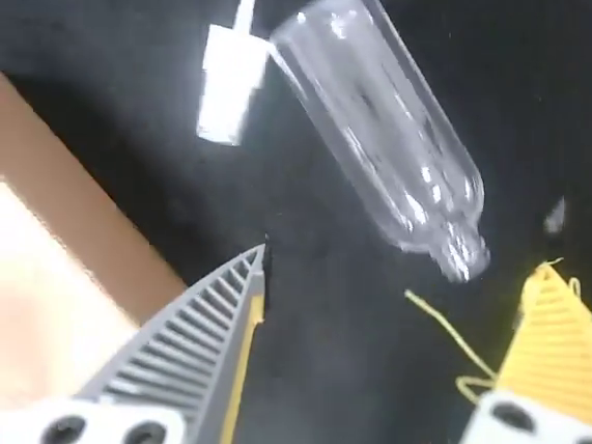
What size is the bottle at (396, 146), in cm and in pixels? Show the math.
Real size: about 13.2 cm
Opposite edges: (311, 4), (473, 275)
Size in the image = sqrt((473 - 311)^2 + (275 - 4)^2) = 316 px
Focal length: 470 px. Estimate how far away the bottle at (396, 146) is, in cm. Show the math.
Distance from the camera = focal length * real size / size in the image = 470 * 13.2 / 316 = 19.6 cm
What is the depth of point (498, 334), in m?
0.20
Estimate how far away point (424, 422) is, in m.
0.21
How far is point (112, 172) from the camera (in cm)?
21.2
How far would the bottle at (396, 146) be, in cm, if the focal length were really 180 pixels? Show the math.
Distance from the camera = focal length * real size / size in the image = 180 * 13.2 / 316 = 7.5 cm
